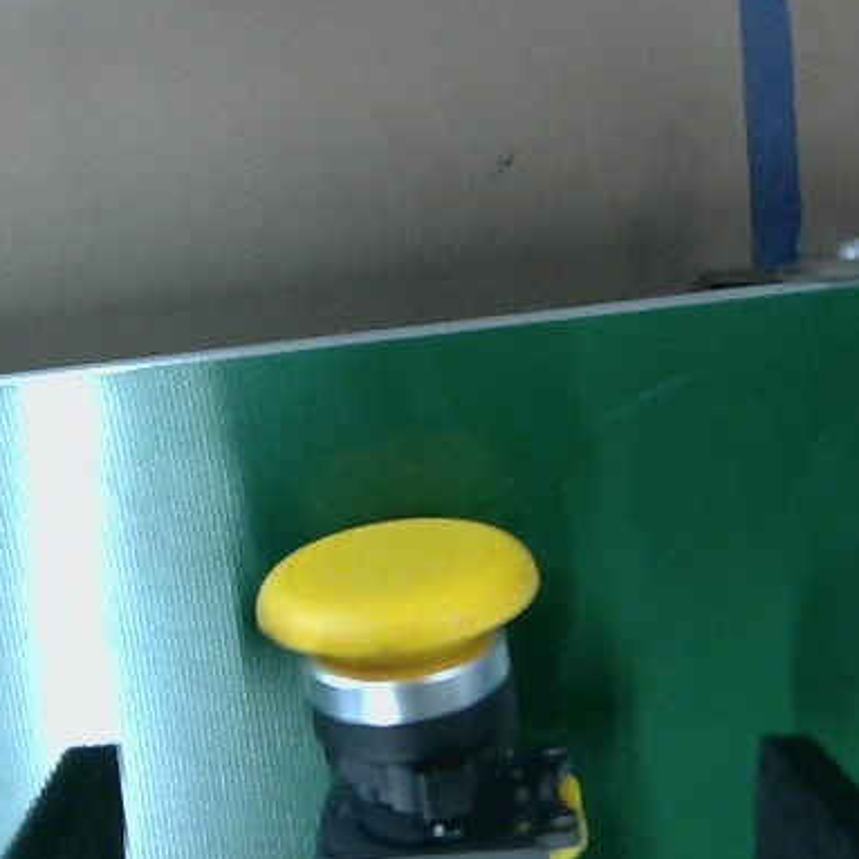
(1) What size is the yellow button along its longest edge? In meters, please. Digits only.
Solution: 0.042
(2) Compute the depth of the yellow button in camera coordinates. In meters, please. Digits only.
Solution: 0.145
